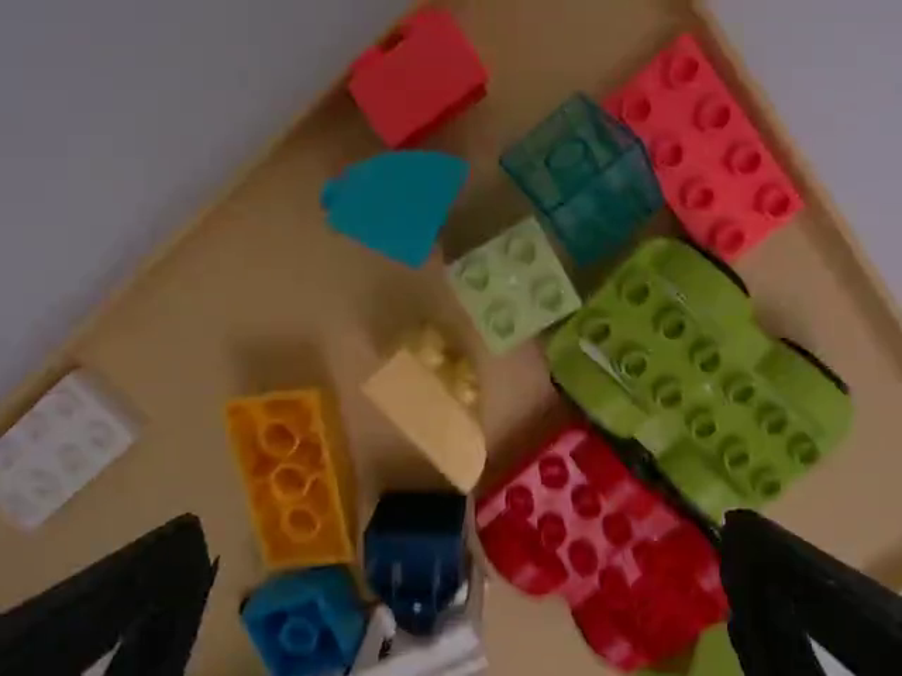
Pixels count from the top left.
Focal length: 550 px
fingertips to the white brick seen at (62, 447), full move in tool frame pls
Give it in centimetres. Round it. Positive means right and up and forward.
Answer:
(-15, -5, 10)
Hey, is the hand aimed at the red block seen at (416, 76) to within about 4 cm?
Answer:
No
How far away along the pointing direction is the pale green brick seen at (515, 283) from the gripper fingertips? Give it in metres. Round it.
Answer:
0.09
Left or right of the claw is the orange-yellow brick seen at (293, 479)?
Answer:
left
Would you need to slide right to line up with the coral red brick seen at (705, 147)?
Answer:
Yes
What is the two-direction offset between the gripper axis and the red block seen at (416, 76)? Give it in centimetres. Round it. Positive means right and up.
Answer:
(-1, 7)
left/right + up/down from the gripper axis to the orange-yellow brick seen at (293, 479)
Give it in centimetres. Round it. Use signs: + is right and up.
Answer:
(-6, -5)
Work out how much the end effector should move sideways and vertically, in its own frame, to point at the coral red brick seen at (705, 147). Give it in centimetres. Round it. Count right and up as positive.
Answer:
(7, 5)
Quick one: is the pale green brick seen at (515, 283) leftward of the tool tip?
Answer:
No
